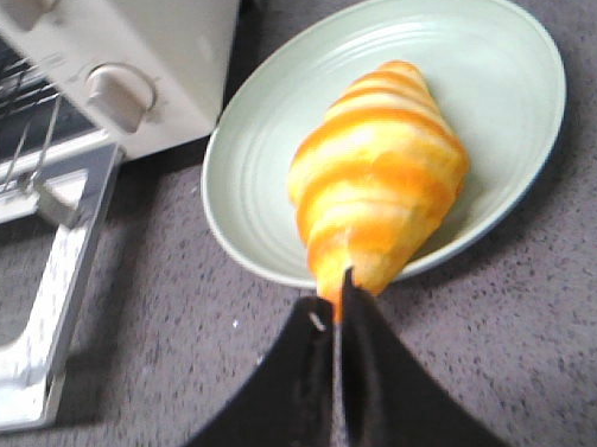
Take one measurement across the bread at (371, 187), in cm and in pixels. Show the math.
True size ≈ 7.0 cm
Opposite edges: (309, 134), (429, 238)
Size in pixels = √((429 - 309)² + (238 - 134)²) = 159 px
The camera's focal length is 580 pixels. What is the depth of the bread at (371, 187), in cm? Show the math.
Distance = focal length · true size / size in pixels = 580 · 7.0 / 159 = 25.5 cm
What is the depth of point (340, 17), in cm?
36.7
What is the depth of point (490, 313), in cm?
24.3
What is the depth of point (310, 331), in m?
0.099
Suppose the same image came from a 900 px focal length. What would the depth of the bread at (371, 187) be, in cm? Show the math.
Distance = focal length · true size / size in pixels = 900 · 7.0 / 159 = 39.6 cm
